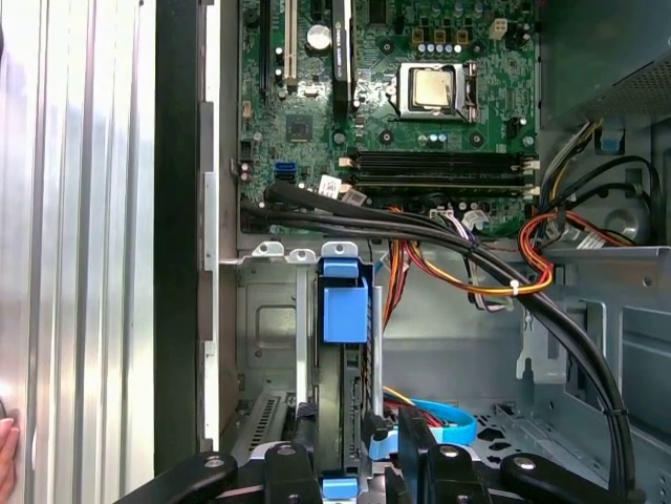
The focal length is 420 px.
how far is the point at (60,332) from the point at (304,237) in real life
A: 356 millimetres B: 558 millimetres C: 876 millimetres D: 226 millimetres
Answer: D
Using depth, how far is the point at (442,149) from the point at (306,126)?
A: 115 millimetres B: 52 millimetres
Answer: A
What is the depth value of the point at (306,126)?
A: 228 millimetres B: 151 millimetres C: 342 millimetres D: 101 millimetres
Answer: C
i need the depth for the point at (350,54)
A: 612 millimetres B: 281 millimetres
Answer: B
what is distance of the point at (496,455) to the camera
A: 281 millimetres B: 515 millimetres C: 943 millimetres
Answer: A
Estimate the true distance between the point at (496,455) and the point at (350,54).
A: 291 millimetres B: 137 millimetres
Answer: A
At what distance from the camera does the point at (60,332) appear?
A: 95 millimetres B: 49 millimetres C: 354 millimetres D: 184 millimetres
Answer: C
